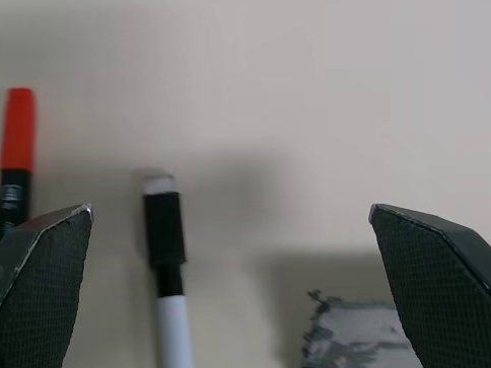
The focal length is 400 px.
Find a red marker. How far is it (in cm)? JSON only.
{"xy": [16, 166], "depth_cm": 13.4}
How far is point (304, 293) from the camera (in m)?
0.13
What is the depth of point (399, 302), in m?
0.09
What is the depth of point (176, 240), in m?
0.13
